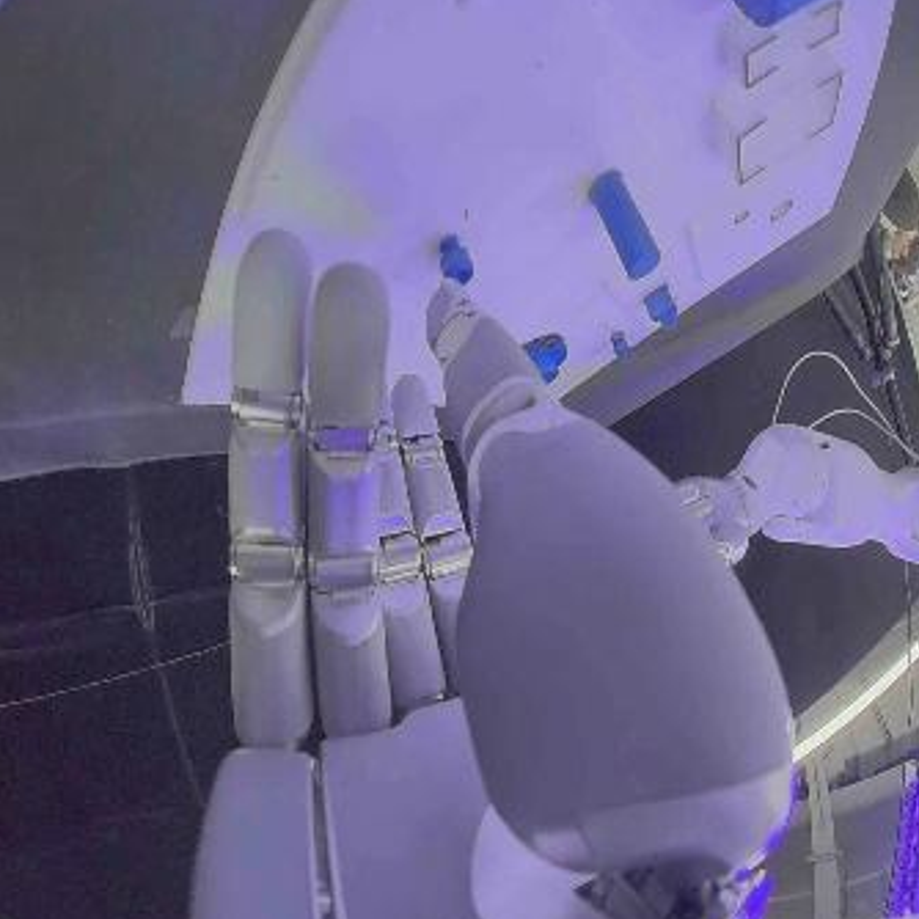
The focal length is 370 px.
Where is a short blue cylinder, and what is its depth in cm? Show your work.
Position in the image: (609, 196)
Edges: (600, 176), (649, 275)
Apparent size = √((649 - 600)² + (275 - 176)²) = 110 px
Actual size ≈ 4.4 cm
Depth = focal length · actual size / apparent size = 370 · 4.4 / 110 = 14.8 cm
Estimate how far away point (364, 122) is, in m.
0.09
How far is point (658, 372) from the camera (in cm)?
59.3
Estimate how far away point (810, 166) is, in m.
0.19
